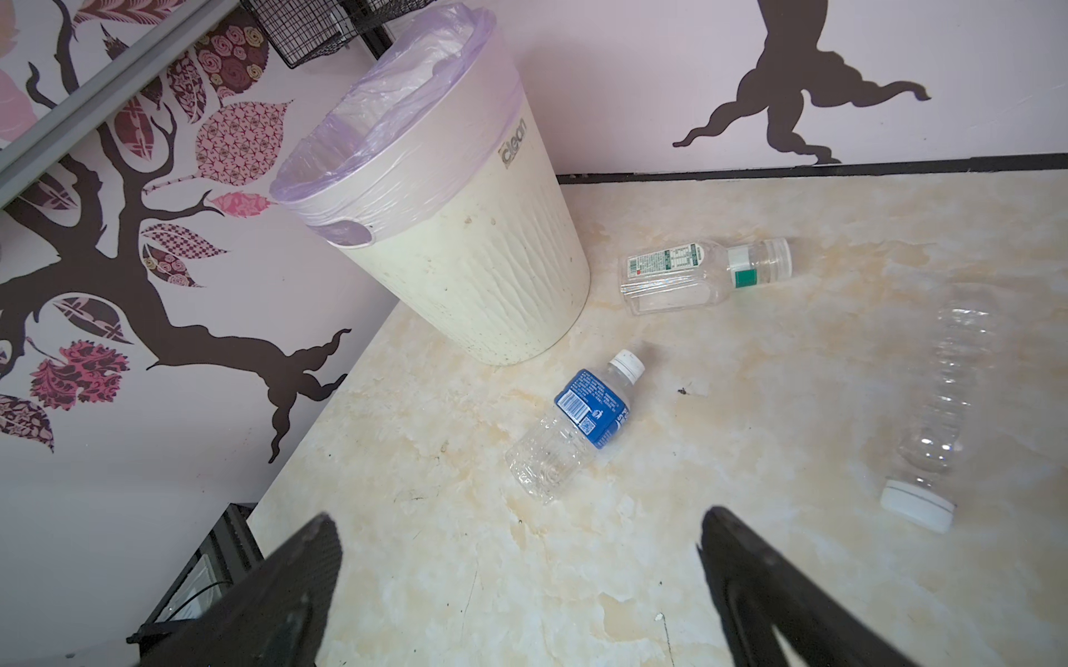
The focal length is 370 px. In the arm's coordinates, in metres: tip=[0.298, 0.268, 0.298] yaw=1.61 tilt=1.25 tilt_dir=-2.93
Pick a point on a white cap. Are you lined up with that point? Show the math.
White cap: at (919, 506)
Going straight down, the gripper lands at: (689, 628)
Gap right in the image ~ 0.169 m
Gap up in the image ~ 0.053 m
Image right, in the arm's axes = (cos(yaw), sin(yaw)) = (cos(1.61), sin(1.61)) = (-0.039, 0.999)
Image up, in the arm's axes = (-sin(yaw), cos(yaw)) = (-0.999, -0.039)
Move = gap right * image right + gap up * image up = 0.169 * (-0.039, 0.999) + 0.053 * (-0.999, -0.039) = (-0.060, 0.167) m
New position = tip + move = (0.298, 0.268) + (-0.060, 0.167) = (0.238, 0.435) m
Length of the move = sqrt((-0.060)**2 + 0.167**2) = 0.177 m
Lined up (within 0.02 m)? 0.177 >= 0.02, so no
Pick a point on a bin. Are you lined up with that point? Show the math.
Bin: at (480, 277)
Going straight down, the gripper lands at: (689, 628)
Gap right in the image ~ -0.096 m
Gap up in the image ~ 0.250 m
Image right, in the arm's axes = (cos(yaw), sin(yaw)) = (cos(1.61), sin(1.61)) = (-0.039, 0.999)
Image up, in the arm's axes = (-sin(yaw), cos(yaw)) = (-0.999, -0.039)
Move = gap right * image right + gap up * image up = -0.096 * (-0.039, 0.999) + 0.250 * (-0.999, -0.039) = (-0.246, -0.106) m
New position = tip + move = (0.298, 0.268) + (-0.246, -0.106) = (0.052, 0.162) m
Length of the move = sqrt((-0.246)**2 + (-0.106)**2) = 0.268 m
Lined up (within 0.02 m)? 0.268 >= 0.02, so no
